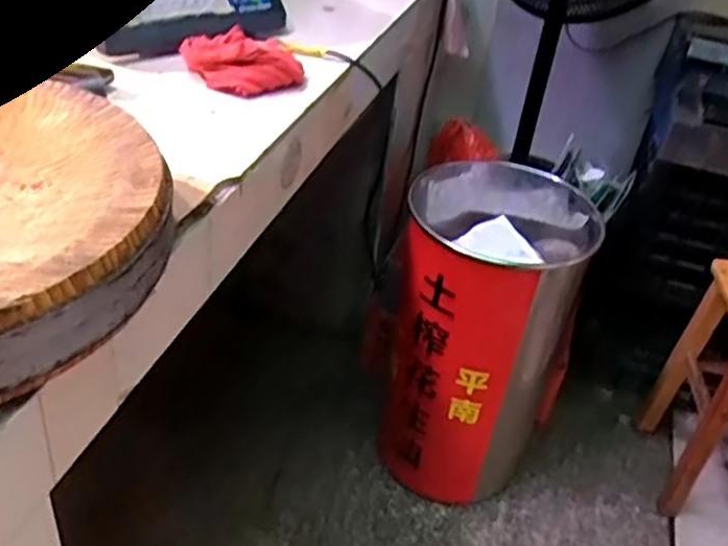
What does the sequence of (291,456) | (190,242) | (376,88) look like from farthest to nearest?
(291,456)
(376,88)
(190,242)

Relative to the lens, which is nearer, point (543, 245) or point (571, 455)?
point (543, 245)

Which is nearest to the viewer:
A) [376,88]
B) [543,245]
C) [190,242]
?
[190,242]

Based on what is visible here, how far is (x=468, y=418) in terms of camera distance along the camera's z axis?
121.5cm

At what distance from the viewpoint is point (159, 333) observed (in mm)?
659

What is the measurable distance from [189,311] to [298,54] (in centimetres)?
38.2

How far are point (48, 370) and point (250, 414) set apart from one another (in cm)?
89.4

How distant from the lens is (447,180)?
1.18 meters

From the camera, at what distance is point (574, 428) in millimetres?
1487

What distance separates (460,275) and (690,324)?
546 mm

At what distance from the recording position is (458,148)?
1274mm

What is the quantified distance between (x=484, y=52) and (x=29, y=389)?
45.95 inches

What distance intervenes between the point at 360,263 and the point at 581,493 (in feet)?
1.98

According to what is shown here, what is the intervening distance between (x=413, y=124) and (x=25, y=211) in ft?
3.14

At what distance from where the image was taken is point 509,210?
128.0 centimetres

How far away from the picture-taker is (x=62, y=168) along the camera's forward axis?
57.9 centimetres

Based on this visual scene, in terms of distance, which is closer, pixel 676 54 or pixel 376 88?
pixel 376 88

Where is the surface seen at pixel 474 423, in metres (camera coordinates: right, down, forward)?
(0.181, 0.245, 1.218)

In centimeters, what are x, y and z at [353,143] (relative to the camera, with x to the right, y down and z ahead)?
(-1.8, -23.1, 133.0)

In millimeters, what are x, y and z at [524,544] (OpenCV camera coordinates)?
(286, 482, 1327)

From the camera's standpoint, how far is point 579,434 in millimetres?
1477

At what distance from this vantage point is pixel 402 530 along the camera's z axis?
133.7 cm

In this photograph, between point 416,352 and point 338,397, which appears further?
point 338,397
